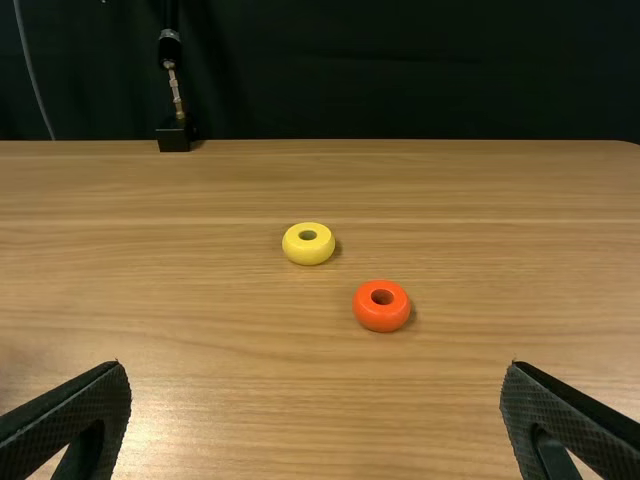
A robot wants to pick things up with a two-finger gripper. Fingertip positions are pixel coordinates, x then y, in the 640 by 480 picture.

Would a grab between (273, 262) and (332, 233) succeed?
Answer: Yes

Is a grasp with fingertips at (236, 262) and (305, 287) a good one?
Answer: No

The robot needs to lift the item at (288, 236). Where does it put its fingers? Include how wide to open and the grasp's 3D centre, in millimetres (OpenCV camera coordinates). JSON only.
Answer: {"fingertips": [[273, 250], [344, 249]], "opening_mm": 67, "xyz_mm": [-4, 8, 367]}

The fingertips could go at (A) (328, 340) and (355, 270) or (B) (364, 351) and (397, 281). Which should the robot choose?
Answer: B

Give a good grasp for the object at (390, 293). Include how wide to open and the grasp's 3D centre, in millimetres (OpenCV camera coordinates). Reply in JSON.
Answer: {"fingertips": [[339, 306], [422, 318]], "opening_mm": 64, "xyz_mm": [52, 55, 301]}

